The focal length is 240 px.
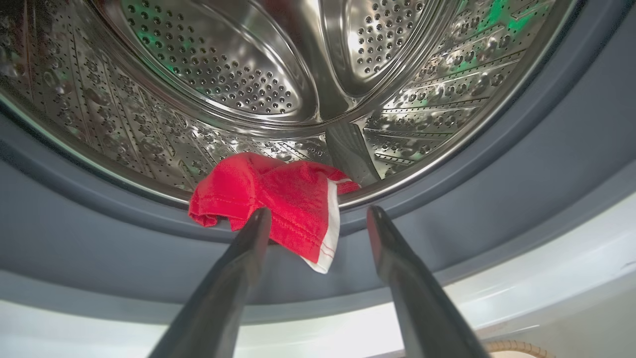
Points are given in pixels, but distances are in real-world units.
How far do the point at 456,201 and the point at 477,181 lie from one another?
0.076 ft

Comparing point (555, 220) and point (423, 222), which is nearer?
point (555, 220)

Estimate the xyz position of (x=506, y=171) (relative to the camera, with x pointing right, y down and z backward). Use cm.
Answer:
(14.3, -1.3, -18.0)

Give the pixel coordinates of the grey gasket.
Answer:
[100, 248]

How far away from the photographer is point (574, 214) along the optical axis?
5.18 inches

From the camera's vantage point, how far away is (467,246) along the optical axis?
168 mm

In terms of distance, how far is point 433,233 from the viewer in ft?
0.61

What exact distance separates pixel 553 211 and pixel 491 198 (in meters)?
0.04

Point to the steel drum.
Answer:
(223,65)

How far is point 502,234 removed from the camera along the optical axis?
157mm

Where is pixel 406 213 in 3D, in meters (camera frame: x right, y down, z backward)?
(0.076, 0.021, -0.209)

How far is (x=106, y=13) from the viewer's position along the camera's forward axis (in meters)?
0.25

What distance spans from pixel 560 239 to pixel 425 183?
4.04 inches

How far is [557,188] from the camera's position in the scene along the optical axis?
5.72 inches

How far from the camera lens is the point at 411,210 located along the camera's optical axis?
0.687 ft

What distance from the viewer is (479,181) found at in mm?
192

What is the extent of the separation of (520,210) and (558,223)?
2.3cm
